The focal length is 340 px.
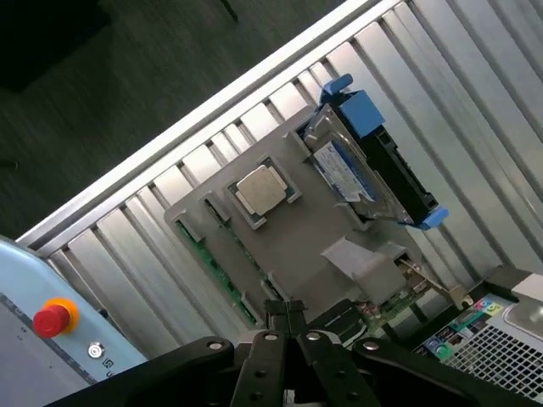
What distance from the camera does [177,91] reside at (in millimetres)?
1211

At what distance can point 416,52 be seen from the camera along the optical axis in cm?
38.1

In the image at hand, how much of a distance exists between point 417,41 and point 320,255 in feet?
0.89

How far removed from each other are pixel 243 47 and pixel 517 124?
104.5 centimetres

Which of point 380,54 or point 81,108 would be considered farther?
point 81,108

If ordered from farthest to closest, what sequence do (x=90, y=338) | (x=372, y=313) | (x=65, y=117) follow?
1. (x=65, y=117)
2. (x=90, y=338)
3. (x=372, y=313)

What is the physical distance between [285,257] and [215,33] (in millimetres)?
1120

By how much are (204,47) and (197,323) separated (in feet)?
3.66

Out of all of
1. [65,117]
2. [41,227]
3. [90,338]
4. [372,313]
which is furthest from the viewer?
[65,117]

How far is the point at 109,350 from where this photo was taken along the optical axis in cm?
33.4

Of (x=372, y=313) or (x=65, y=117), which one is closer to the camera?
(x=372, y=313)

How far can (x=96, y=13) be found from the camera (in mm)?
1210

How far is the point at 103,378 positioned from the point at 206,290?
5.24 inches

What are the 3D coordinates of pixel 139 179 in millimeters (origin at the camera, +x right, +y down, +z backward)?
(-148, -32, -375)

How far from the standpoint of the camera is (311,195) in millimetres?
371

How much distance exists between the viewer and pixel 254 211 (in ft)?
1.17

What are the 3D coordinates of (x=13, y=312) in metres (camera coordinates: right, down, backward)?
(-0.260, 0.107, -0.335)

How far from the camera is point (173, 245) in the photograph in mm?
378

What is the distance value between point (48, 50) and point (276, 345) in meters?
1.50

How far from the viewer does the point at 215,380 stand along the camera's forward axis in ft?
0.31

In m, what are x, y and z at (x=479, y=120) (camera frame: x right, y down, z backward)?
(0.243, -0.101, -0.385)

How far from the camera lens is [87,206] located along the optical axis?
374 mm

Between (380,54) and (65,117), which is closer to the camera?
(380,54)
